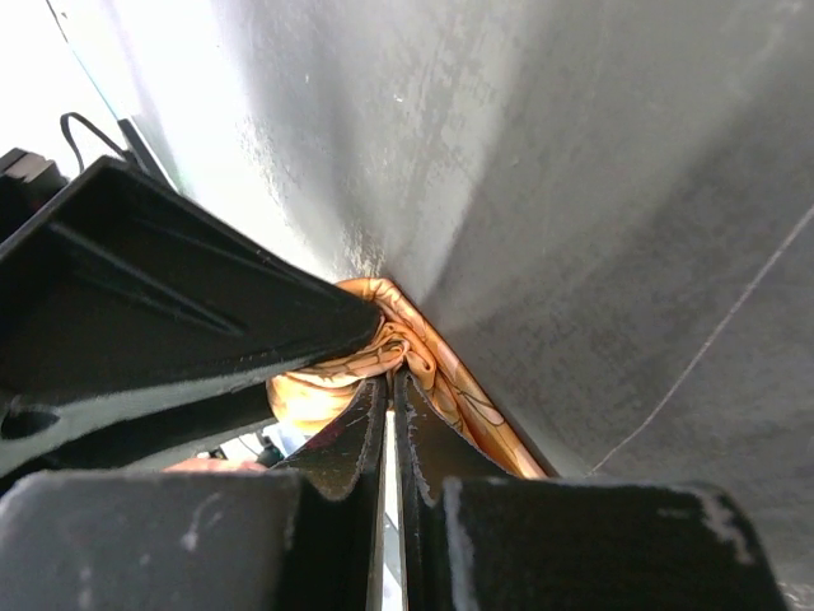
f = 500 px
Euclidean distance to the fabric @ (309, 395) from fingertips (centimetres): 2.6
